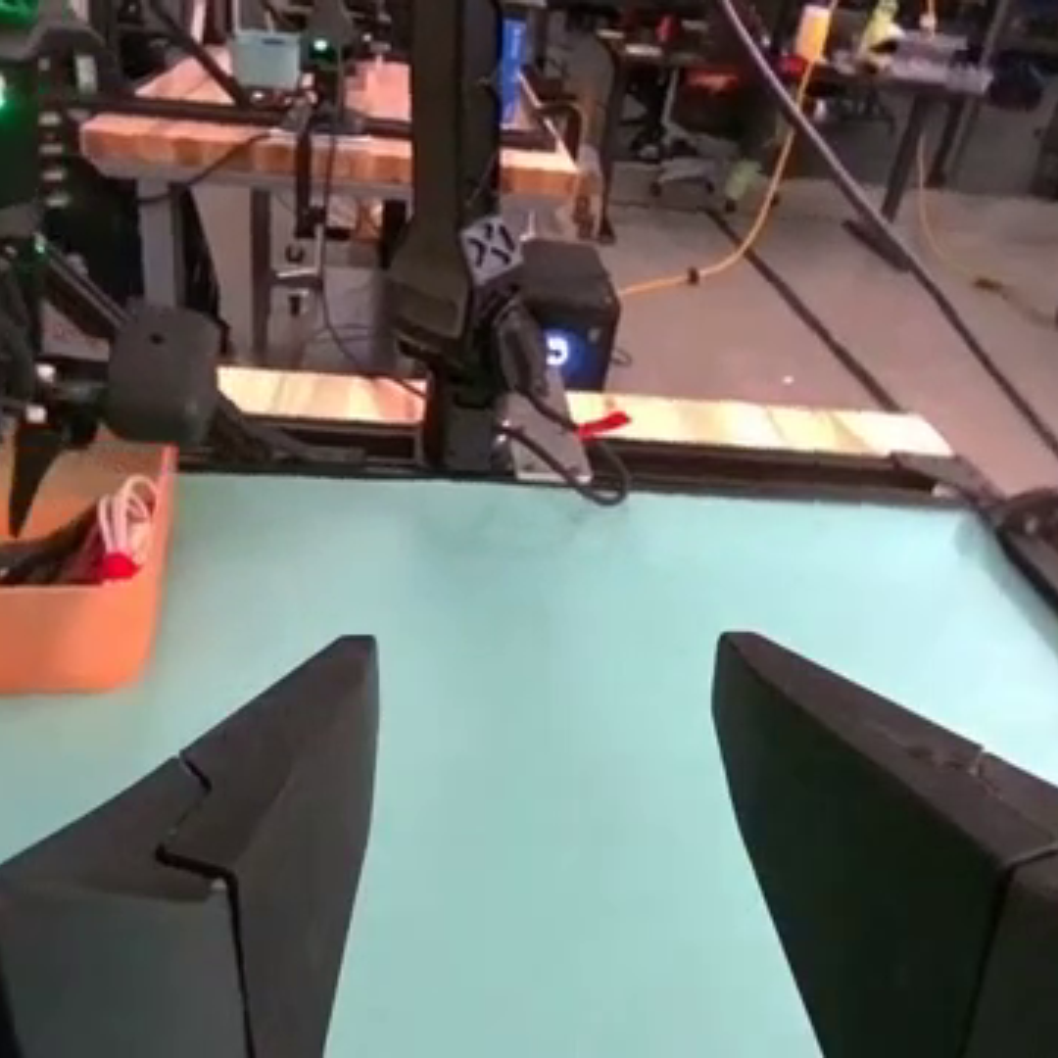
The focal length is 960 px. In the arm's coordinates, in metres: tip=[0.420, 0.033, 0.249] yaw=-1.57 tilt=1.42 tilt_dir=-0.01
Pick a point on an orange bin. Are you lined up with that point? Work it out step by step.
Orange bin: at (51, 636)
Spot straight below the gripper: below the picture
Gap right in the picture ≈ -0.183 m
Gap up in the picture ≈ 0.257 m
Picture right, in the arm's axes = (cos(yaw), sin(yaw)) = (cos(-1.57), sin(-1.57)) = (0.001, -1.000)
Picture up, in the arm's axes = (-sin(yaw), cos(yaw)) = (1.000, 0.001)
Move = gap right · picture right + gap up · picture up = -0.183 · (0.001, -1.000) + 0.257 · (1.000, 0.001) = (0.257, 0.183) m
Goal = tip + move = (0.420, 0.033) + (0.257, 0.183) = (0.677, 0.216) m
Length of the move = √(0.257² + 0.183²) = 0.315 m
Lined up (within 0.02 m)? 0.315 ≥ 0.02, so no
